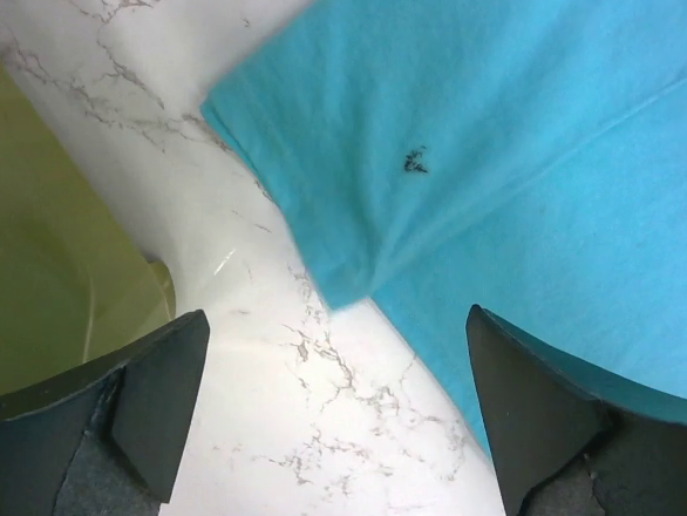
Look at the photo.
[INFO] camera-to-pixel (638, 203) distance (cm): 21
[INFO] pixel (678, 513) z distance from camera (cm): 6
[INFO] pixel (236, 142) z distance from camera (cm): 21
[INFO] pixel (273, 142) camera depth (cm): 21
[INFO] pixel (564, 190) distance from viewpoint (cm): 21
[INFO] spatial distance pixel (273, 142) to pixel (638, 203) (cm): 17
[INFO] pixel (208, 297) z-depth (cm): 24
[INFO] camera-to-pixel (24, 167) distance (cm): 17
